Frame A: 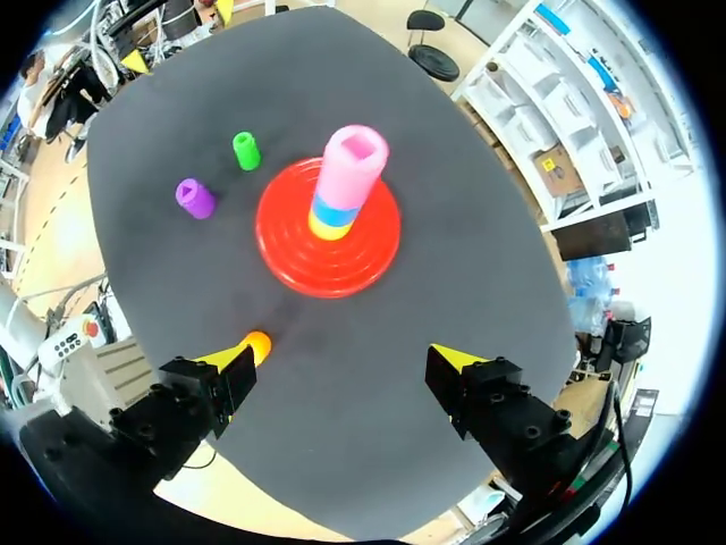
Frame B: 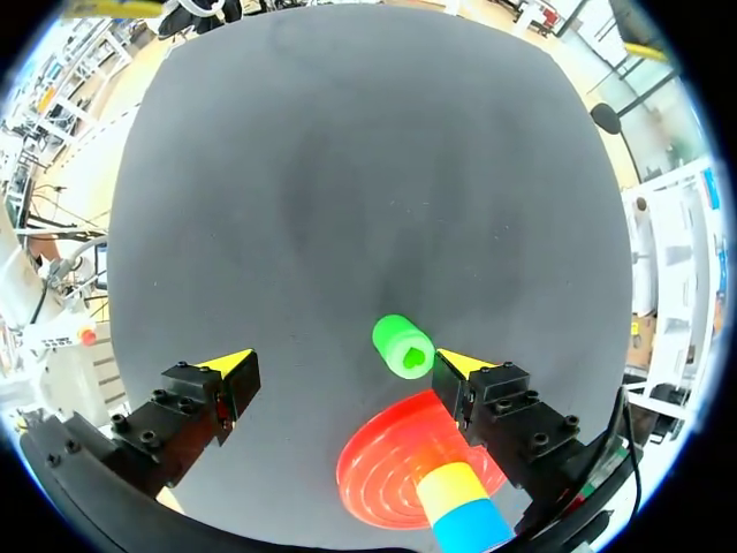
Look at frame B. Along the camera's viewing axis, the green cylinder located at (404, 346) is 10.5 cm out.
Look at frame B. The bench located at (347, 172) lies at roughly 16.3 cm from the camera.
